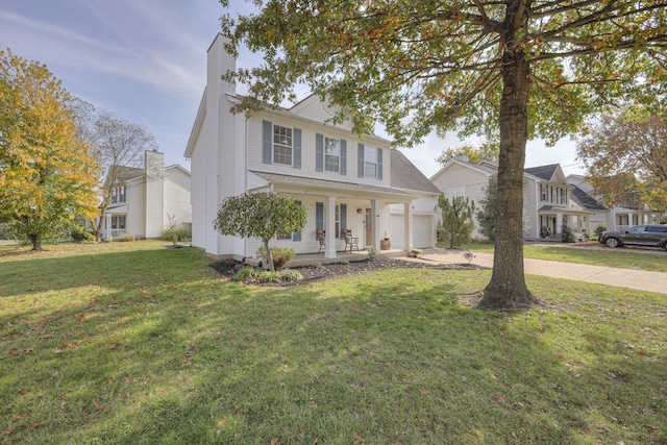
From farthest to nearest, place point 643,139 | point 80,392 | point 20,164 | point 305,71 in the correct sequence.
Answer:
1. point 643,139
2. point 20,164
3. point 305,71
4. point 80,392

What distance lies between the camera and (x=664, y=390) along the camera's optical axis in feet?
9.91

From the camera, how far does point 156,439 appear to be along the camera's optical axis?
2273 millimetres

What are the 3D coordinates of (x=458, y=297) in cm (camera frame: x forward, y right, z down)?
(643, 287, 173)

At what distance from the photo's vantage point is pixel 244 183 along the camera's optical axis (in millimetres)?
11133

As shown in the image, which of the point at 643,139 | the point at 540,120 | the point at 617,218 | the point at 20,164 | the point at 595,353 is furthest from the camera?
the point at 617,218

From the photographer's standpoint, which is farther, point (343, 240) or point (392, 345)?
point (343, 240)

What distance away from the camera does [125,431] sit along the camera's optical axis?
235cm

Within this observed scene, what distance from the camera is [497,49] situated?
695 cm

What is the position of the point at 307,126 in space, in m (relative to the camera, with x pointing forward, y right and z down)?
(12.54, -1.15, -4.32)

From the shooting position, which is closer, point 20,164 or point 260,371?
point 260,371

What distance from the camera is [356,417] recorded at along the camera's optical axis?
2533mm

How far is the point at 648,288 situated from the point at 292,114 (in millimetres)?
12733

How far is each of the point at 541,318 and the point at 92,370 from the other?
22.5 feet

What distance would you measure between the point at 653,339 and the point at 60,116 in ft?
74.7

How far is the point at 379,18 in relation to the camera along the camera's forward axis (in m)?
5.18

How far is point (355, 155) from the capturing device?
46.9 ft

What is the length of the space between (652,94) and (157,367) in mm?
10987

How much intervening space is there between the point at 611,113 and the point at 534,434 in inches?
355

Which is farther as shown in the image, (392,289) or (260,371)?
(392,289)

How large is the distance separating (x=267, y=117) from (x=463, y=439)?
1151 cm

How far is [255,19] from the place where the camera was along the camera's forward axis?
508 cm

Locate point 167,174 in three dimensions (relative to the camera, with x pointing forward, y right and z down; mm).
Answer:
(27141, -16205, -4674)
